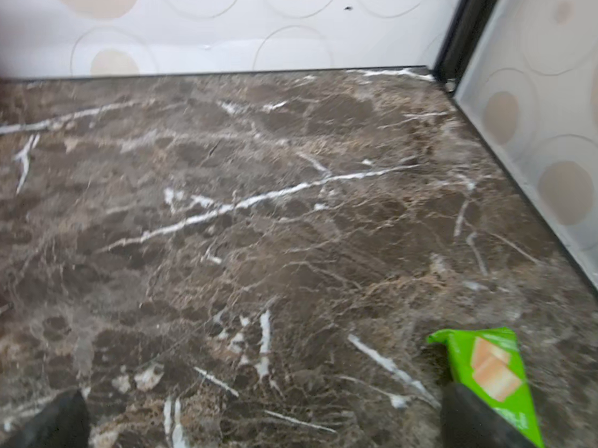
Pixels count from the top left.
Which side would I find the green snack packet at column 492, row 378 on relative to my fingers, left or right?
Right.
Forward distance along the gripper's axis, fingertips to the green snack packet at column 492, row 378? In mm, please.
72mm.
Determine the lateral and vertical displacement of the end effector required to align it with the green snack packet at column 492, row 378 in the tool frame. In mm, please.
Right: 122mm; down: 79mm.
